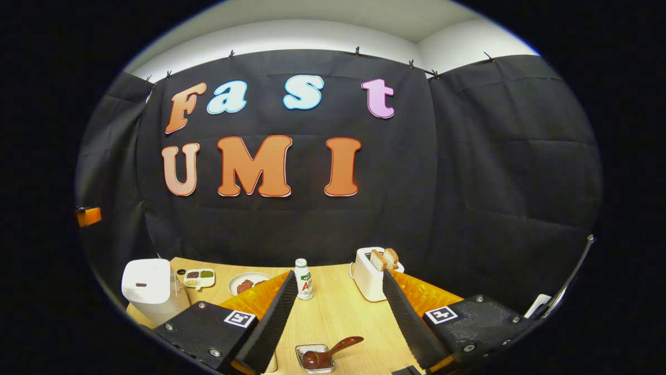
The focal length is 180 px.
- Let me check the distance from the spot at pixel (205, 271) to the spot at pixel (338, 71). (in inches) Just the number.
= 53.4
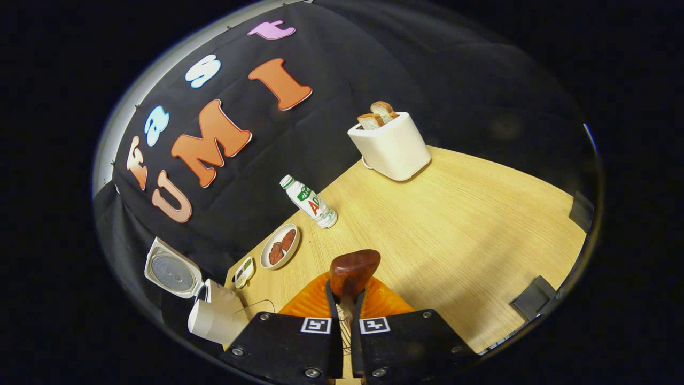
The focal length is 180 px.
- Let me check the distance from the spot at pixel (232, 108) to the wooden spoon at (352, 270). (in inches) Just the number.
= 31.0
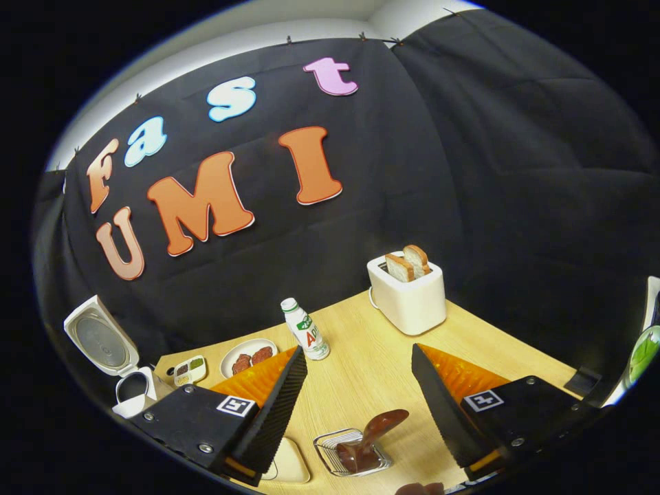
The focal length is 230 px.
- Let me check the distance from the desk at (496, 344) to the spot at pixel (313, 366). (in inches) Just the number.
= 16.8
